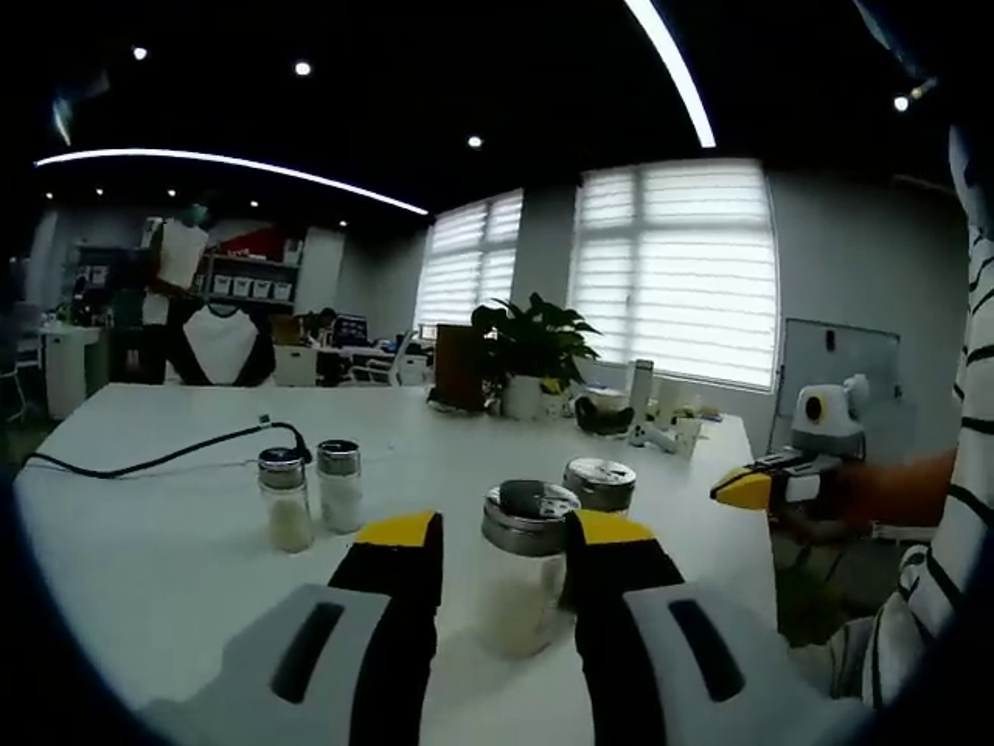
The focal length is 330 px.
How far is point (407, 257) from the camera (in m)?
4.511
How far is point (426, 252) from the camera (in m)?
4.230
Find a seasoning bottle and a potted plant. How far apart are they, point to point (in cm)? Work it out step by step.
Seasoning bottle: pixel (281, 465), depth ~ 20.9 cm
Potted plant: pixel (533, 345), depth ~ 91.4 cm
Gap across the image ~ 29.2 cm
Depth gap = 91.4 - 20.9 = 70.5 cm
Distance = sqrt(gap across the image**2 + depth gap**2) = sqrt(29.2**2 + 70.5**2) = 76.3 cm
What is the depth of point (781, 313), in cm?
157.7
